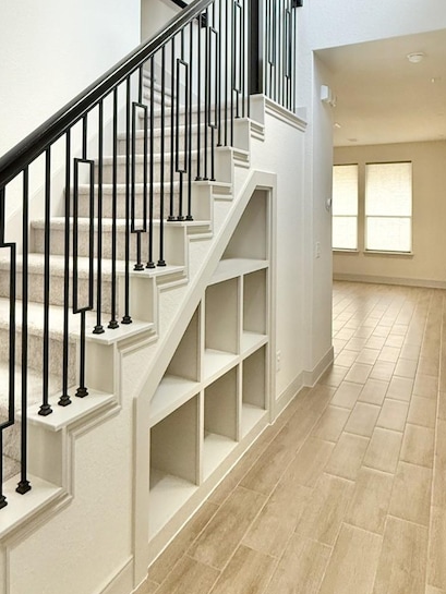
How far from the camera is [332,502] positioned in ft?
7.82

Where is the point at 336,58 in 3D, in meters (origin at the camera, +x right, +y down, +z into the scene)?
(0.91, -1.95, 3.92)

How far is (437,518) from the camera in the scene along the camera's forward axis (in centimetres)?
229

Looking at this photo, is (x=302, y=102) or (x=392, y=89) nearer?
(x=302, y=102)

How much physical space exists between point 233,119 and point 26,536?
223 cm

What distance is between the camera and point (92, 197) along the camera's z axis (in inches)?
63.8

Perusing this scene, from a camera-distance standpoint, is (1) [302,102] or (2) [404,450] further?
(1) [302,102]

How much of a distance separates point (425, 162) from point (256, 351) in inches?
299

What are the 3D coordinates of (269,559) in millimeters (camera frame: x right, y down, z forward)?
(185, 1072, 1975)

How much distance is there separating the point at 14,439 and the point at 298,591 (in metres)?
1.19

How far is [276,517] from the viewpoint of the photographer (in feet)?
7.42

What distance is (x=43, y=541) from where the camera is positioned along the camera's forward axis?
134 cm

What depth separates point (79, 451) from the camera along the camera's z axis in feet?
4.80

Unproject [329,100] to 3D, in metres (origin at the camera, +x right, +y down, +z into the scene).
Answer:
(0.90, -1.67, 4.09)

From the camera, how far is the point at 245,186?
105 inches

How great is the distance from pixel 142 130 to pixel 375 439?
2.60 meters

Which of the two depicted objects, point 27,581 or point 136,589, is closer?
point 27,581

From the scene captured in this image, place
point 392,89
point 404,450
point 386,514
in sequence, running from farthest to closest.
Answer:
1. point 392,89
2. point 404,450
3. point 386,514

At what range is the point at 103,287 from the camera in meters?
1.92

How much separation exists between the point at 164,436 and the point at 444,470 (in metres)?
1.56

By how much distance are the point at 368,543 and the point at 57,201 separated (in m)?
2.47

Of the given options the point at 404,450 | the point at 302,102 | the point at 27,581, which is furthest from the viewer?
the point at 302,102

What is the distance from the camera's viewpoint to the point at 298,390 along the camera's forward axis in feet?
12.6
